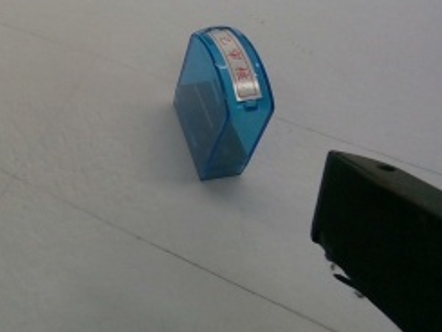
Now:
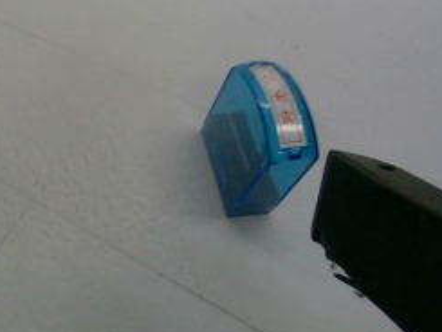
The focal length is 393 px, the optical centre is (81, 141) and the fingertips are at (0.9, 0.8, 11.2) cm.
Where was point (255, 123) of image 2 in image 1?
[216, 86]
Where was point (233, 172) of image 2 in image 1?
[202, 136]
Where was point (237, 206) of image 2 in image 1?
[207, 167]
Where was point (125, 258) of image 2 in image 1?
[104, 225]
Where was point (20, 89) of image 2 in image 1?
out of view
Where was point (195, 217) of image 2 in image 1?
[170, 182]
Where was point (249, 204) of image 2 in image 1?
[220, 166]
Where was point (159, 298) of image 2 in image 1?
[137, 259]
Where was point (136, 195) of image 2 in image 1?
[112, 166]
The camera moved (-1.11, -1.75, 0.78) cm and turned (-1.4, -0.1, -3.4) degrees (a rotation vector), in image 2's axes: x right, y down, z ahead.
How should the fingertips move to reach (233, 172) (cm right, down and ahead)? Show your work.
Match in image 1: (202, 136)
Lens distortion: small
Without the rotation = (202, 136) rotated by (1.4, 0.1, 3.4) degrees = (203, 134)
Shift in y = 134 - 172 = -38 px
Pixels from centre = 134 - 141 = -7 px
Depth = (focal length · move down - pixels from centre · move ahead) / shift = (393 · (-1.75) - (-7) · 0.78) / (-38) = (-687.75 - (-5.46)) / (-38) = -682.29 / (-38) = 18.0 cm
Right of the camera = (x - centre x) · depth / focal length = (233 - 81) · 18.0 / 393 = 7.0 cm
Down from the camera = (y - centre y) · depth / focal length = (172 - 141) · 18.0 / 393 = 1.4 cm
From the fingertips = (right, down, depth) - fingertips = (7.0, 1.4, 18.0) - (0.9, 0.8, 11.2) = (6.1, 0.6, 6.8) cm
Is that point where the fingertips would close? no
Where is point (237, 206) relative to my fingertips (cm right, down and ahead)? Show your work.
Match in image 1: (207, 167)
Lens distortion: small
Without the rotation = (207, 167) rotated by (1.4, 0.1, 3.4) degrees = (206, 165)
Shift in y = 165 - 206 = -41 px
Pixels from centre = 165 - 141 = 24 px
Depth = (focal length · move down - pixels from centre · move ahead) / shift = (393 · (-1.75) - 24 · 0.78) / (-41) = (-687.75 - 18.72) / (-41) = -706.47 / (-41) = 17.2 cm
Right of the camera = (x - centre x) · depth / focal length = (237 - 81) · 17.2 / 393 = 6.8 cm
Down from the camera = (y - centre y) · depth / focal length = (206 - 141) · 17.2 / 393 = 2.8 cm
From the fingertips = (right, down, depth) - fingertips = (6.8, 2.8, 17.2) - (0.9, 0.8, 11.2) = (5.9, 2.0, 6.0) cm
Is that point where the fingertips would close? no
